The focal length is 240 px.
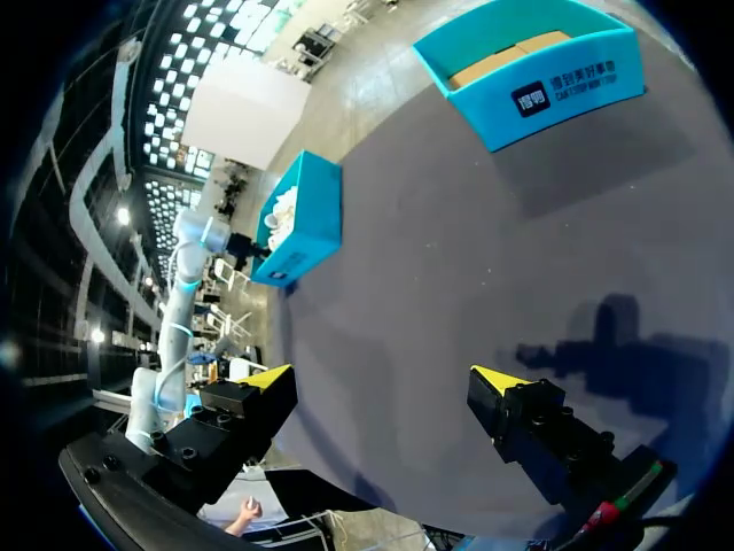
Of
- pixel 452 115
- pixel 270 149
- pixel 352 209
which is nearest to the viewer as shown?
pixel 452 115

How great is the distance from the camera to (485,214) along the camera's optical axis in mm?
338

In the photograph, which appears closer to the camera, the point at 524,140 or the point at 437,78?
the point at 437,78

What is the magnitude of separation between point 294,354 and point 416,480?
53.9 centimetres

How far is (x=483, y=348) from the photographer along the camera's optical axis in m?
0.309

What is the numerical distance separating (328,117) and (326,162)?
11.376 ft

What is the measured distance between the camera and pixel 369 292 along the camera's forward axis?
0.497 meters

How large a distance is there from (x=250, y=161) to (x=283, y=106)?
67.47 inches

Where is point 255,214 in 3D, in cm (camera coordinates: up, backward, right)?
(162.3, -503.0, -305.7)

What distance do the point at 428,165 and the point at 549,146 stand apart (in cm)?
24.4

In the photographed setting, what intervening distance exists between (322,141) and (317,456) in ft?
11.918

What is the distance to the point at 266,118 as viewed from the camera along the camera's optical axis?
423.2 cm

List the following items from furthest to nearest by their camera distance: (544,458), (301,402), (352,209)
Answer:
(301,402) > (352,209) > (544,458)

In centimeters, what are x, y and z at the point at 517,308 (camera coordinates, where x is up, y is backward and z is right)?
(-3.5, -28.4, 17.8)

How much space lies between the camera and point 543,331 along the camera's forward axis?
0.829 ft

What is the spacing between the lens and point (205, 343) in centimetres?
530.1

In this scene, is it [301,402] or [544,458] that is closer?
[544,458]

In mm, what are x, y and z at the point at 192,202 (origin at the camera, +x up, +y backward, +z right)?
(2476, -5475, -5957)

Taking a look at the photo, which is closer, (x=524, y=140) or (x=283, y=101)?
(x=524, y=140)

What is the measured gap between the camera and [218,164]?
5.392 m

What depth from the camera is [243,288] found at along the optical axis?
4586 mm

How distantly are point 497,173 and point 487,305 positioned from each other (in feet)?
0.691

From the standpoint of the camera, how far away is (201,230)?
55.7cm
